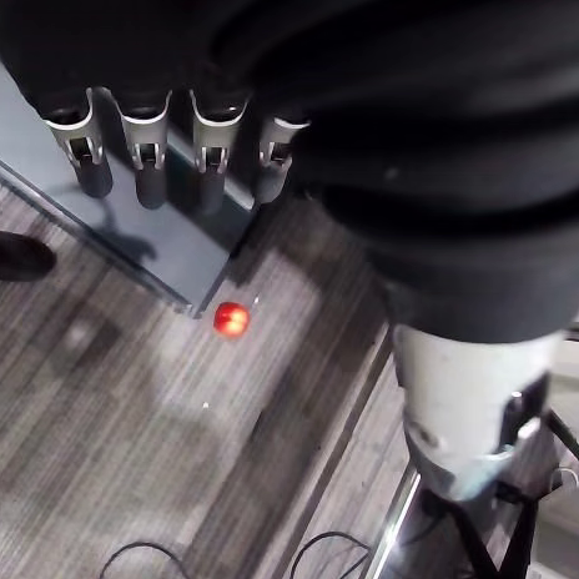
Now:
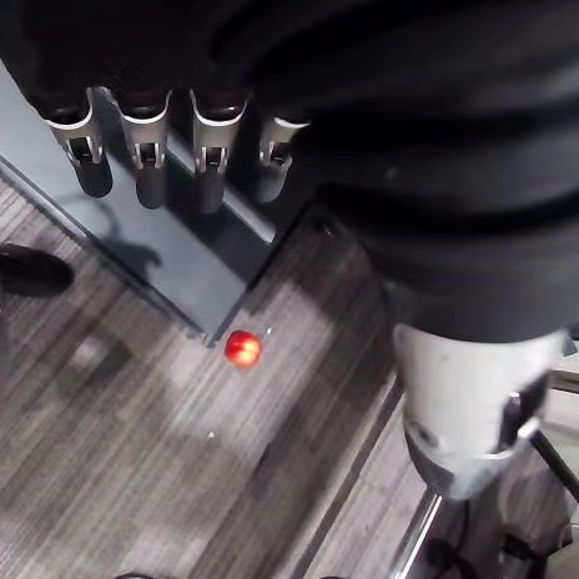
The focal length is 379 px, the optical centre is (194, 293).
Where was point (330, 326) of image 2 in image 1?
[316, 292]
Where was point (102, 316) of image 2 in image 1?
[89, 296]
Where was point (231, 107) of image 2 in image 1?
on the gripper
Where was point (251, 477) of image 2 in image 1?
[247, 442]
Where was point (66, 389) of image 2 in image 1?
[58, 371]
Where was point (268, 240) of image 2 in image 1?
[248, 207]
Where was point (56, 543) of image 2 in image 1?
[61, 519]
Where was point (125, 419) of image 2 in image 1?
[119, 396]
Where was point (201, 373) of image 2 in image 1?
[192, 346]
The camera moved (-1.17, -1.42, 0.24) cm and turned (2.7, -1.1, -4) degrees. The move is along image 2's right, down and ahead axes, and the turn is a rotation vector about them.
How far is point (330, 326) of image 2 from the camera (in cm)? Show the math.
In image 1: (316, 292)
Lens distortion: small
Corrected for the turn = (316, 292) rotated by (-2.7, 1.1, 4) degrees = (323, 319)
Parallax in x = 323 − 330 = -7 px, too small to triangulate
Estimated depth ≈ 73.2 cm
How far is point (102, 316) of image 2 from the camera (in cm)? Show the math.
In image 1: (89, 296)
Lens distortion: small
Corrected for the turn = (89, 296) rotated by (-2.7, 1.1, 4) degrees = (96, 307)
Parallax in y = 307 − 316 = -9 px, too small to triangulate
Estimated depth ≈ 58.0 cm
